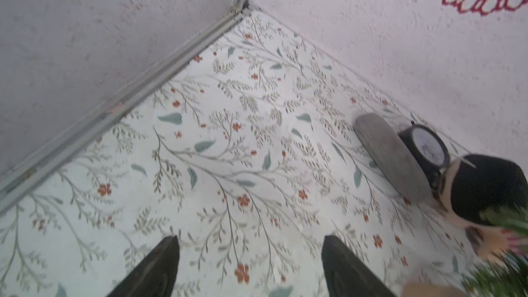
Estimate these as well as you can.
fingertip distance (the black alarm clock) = 419 millimeters
